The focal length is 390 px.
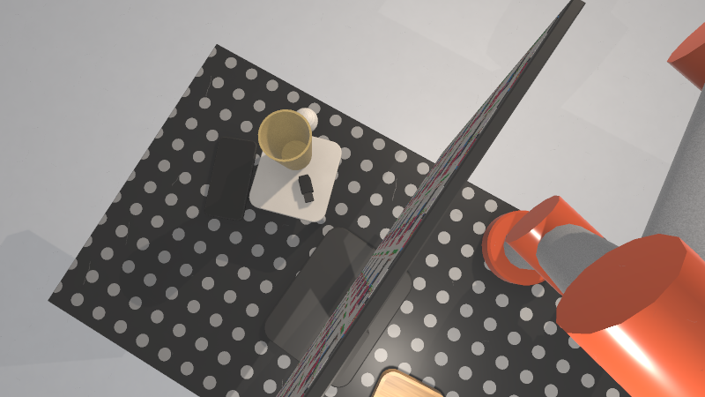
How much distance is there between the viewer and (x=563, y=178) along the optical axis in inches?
59.38

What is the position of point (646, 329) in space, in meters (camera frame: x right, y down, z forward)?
(0.163, 0.073, 0.217)

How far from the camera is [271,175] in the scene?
2.001 ft

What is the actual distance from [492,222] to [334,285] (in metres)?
0.284

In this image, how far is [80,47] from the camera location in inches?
62.95

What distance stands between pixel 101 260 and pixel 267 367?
33.6cm

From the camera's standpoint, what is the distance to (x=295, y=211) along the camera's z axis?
1.973ft

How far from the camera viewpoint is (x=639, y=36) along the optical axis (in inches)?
62.73

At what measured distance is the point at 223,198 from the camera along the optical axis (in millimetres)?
670

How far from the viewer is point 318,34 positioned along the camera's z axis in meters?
1.602

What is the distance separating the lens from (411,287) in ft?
2.122

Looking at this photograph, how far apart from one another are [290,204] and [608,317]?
450mm

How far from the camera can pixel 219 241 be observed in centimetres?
66.8

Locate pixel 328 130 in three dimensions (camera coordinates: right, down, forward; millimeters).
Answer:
(-43, -121, 696)

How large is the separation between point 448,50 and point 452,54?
23mm

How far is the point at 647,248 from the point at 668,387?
3.34 inches

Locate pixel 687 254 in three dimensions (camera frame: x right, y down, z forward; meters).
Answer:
(0.192, 0.032, 0.225)
